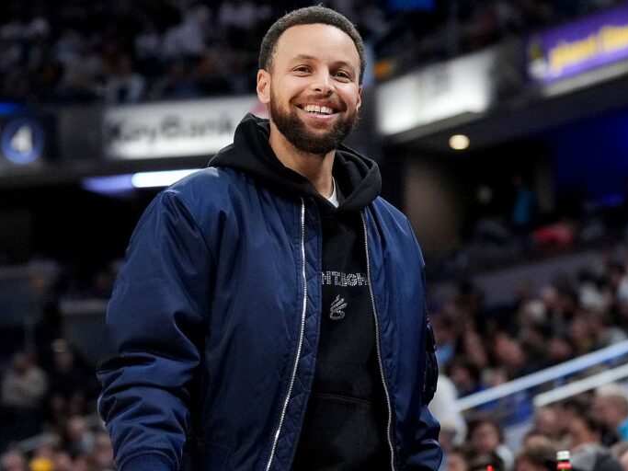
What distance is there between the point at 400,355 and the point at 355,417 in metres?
0.23

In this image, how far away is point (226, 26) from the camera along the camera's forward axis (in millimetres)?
33314

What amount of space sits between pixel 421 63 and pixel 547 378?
12.7 metres

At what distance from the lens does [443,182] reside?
3329 centimetres

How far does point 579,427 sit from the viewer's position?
1194 centimetres

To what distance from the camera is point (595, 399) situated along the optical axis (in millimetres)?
12486

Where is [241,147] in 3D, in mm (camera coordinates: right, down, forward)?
(-144, -174, 4670)

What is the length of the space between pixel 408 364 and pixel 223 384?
508 mm

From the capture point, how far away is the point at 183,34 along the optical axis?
3358 cm

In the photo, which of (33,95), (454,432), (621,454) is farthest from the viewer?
(33,95)

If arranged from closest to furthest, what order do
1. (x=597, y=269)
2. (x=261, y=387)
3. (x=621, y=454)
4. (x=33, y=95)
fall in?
(x=261, y=387), (x=621, y=454), (x=597, y=269), (x=33, y=95)

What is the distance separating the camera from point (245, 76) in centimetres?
3111

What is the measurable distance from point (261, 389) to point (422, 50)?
80.9 feet

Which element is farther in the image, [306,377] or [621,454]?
[621,454]

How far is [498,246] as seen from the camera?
1136 inches

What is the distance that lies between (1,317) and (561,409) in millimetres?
21356

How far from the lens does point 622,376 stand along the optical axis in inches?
619

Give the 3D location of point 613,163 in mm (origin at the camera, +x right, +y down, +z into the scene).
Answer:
(3950, -951, 31094)

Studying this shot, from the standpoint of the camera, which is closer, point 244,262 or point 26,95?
point 244,262

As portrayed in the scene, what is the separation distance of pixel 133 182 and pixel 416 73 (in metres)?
7.53

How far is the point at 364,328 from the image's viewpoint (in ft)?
14.8

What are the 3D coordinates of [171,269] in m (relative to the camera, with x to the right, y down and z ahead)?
(-0.26, 0.06, 4.27)
